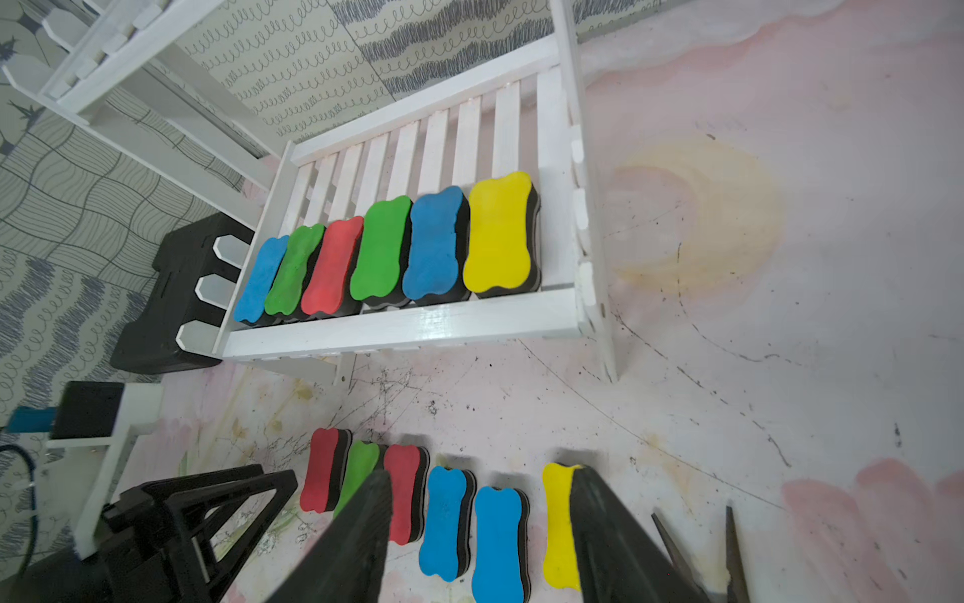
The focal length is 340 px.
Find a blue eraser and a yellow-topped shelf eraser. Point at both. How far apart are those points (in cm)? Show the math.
Blue eraser: at (249, 308), depth ≈ 26.0 cm
Yellow-topped shelf eraser: at (500, 271), depth ≈ 17.7 cm
Offset across the image ≈ 18.9 cm
Depth offset = 26.0 − 17.7 = 8.3 cm
Total distance = √(offset across the image² + depth offset²) = √(18.9² + 8.3²) = 20.6 cm
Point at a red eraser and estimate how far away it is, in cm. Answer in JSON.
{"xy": [406, 459], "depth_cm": 30.4}
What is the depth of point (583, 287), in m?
0.135
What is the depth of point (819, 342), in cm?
23.0
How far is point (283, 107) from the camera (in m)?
0.636
